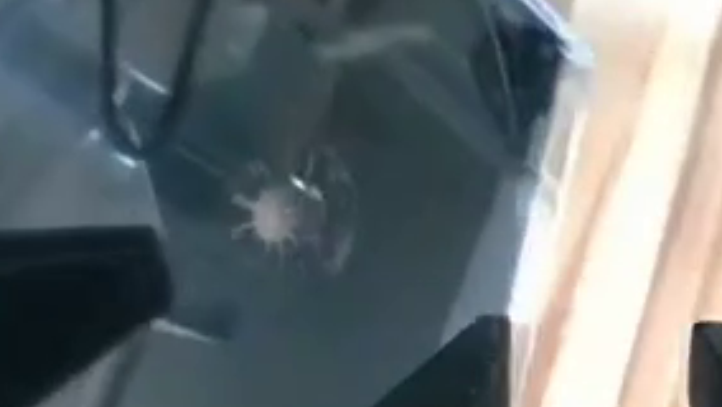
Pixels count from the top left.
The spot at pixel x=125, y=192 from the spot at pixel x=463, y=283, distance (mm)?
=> Around 83 mm.
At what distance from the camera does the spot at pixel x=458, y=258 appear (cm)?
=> Around 18.0 cm.
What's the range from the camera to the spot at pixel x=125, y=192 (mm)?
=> Around 123 mm.
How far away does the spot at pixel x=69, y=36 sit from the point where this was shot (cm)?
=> Around 11.5 cm.
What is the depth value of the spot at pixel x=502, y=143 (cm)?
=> Around 18.9 cm.
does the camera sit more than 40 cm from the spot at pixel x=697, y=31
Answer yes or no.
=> No.
